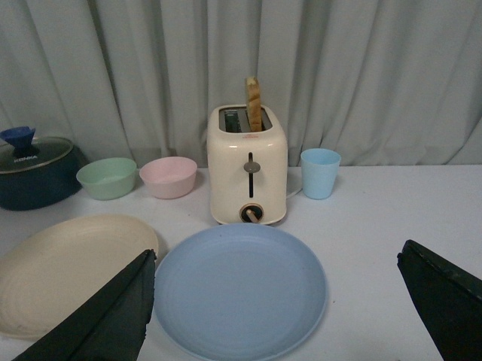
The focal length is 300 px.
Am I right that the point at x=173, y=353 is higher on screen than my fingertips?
no
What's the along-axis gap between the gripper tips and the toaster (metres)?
0.332
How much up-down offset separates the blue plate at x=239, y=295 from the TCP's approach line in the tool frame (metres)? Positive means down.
0.256
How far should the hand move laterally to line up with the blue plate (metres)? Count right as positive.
-0.011
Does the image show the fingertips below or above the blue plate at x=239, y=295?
above
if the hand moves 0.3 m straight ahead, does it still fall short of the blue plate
no
